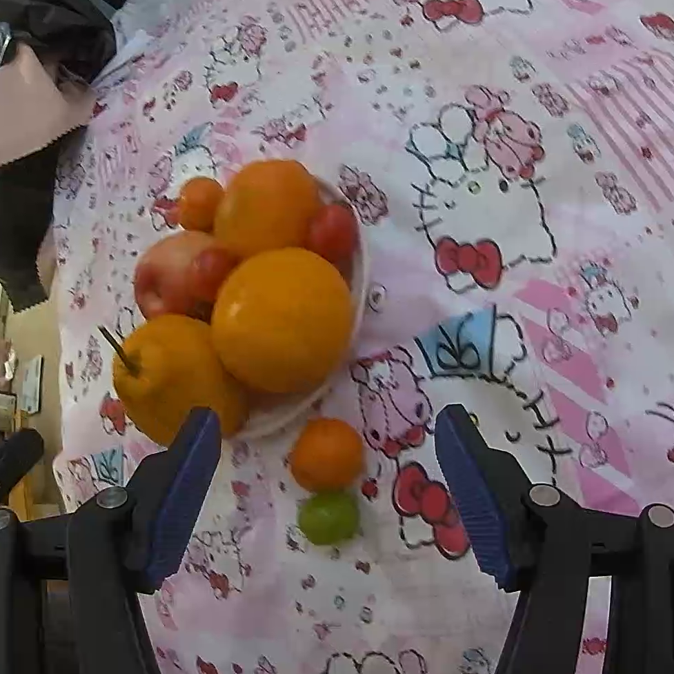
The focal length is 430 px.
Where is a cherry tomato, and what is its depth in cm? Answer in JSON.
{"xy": [334, 237], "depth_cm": 24.9}
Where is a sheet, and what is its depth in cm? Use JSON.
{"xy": [595, 94], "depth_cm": 19.9}
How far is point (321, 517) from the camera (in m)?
0.216
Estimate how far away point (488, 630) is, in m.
0.157
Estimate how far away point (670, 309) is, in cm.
15.8
